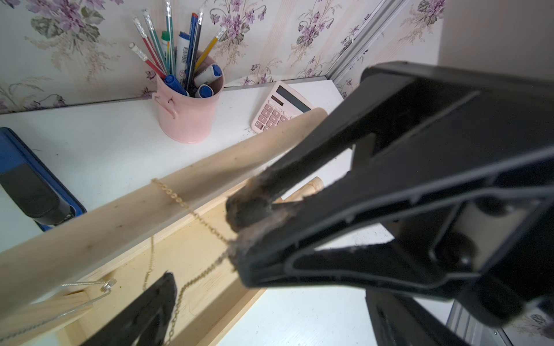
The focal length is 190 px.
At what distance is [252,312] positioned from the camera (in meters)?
0.301

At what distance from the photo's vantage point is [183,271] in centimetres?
27.9

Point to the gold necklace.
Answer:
(169, 192)

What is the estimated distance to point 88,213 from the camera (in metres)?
0.073

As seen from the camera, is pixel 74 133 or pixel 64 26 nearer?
pixel 64 26

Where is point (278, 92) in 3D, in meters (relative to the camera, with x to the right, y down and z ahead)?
(0.012, -0.179, 0.474)

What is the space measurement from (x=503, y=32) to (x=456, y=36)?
14mm

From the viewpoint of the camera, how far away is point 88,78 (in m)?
0.298

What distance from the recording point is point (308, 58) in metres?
0.568

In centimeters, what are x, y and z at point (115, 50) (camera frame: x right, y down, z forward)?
(-23.5, -16.7, 28.9)

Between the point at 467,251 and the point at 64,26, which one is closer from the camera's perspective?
the point at 467,251

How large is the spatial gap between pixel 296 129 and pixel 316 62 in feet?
1.851

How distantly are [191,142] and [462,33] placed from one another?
36.0cm

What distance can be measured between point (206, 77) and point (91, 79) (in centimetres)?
18.0

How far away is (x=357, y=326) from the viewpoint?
1.212ft

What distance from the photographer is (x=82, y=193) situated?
264 millimetres

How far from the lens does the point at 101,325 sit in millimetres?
225

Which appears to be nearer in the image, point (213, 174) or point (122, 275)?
point (213, 174)
